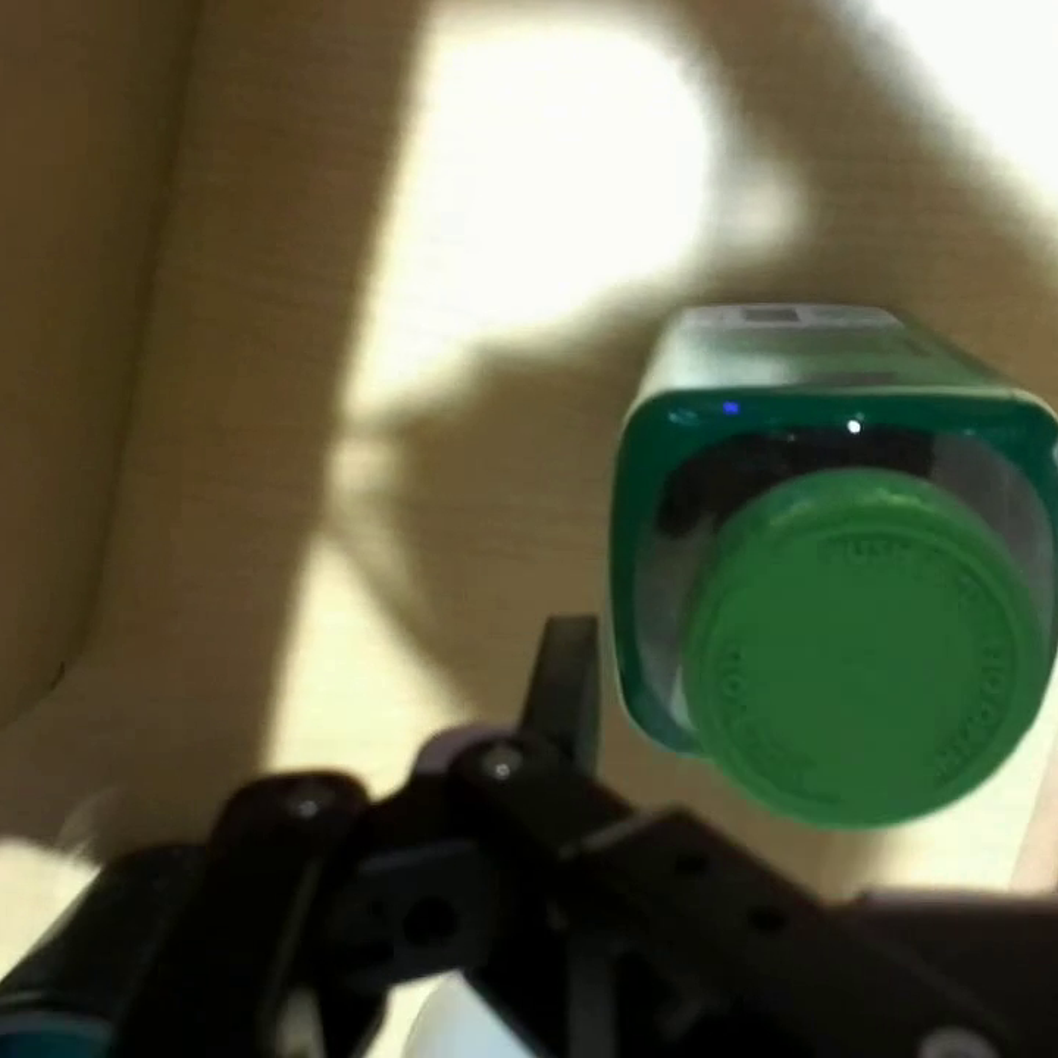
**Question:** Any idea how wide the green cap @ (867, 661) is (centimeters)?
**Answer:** It's about 5.6 cm across.

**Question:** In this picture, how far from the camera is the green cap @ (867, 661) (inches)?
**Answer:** I'd say 6.5 in.

